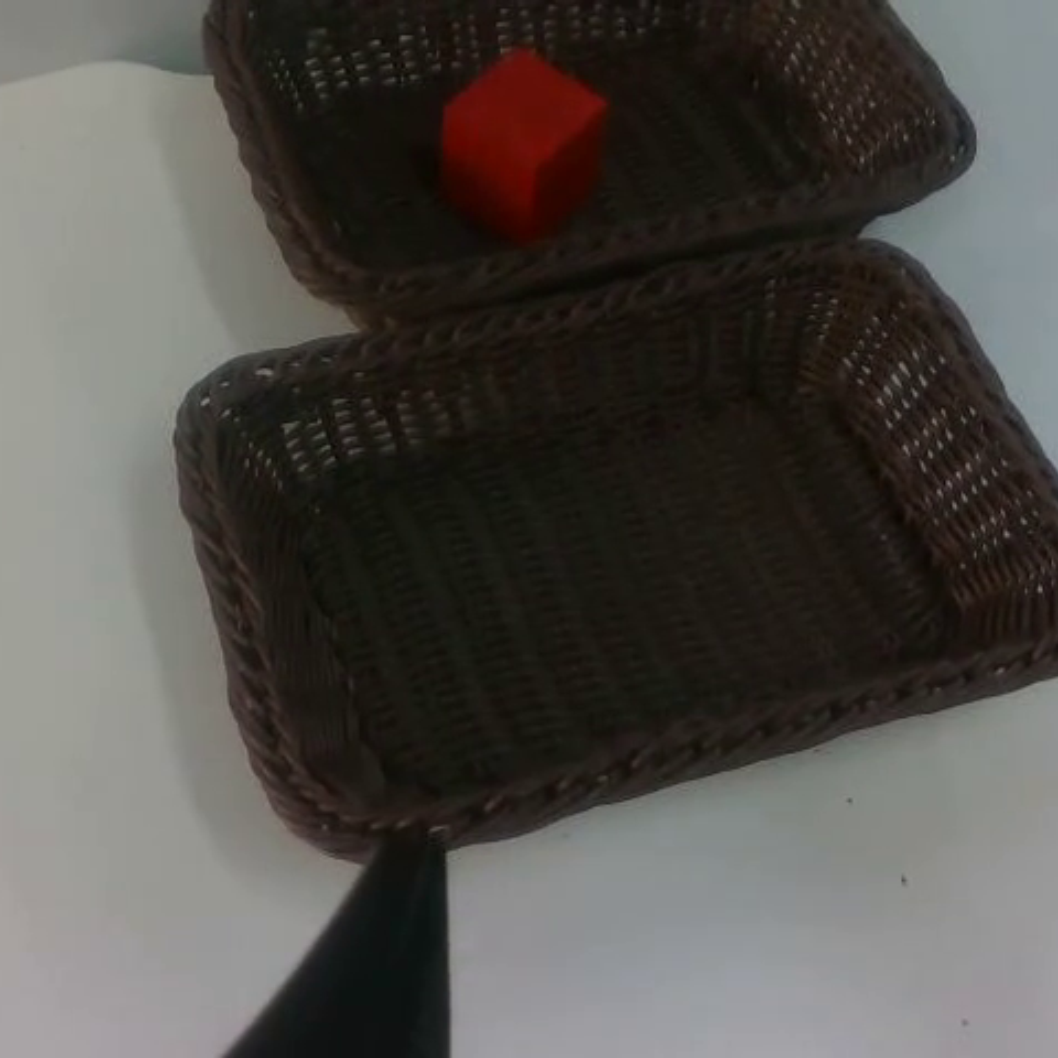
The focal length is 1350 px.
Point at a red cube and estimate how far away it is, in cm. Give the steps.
Location: (525, 131)
Edges: (474, 220), (566, 75)
Span in pixels = sqrt((566 - 474)**2 + (220 - 75)**2) = 172 px
True span ~ 6.9 cm
Distance = focal length * true span / span in pixels = 1350 * 6.9 / 172 = 54.2 cm
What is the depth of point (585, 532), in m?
0.514
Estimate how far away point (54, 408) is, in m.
0.545
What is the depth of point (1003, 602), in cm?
48.4
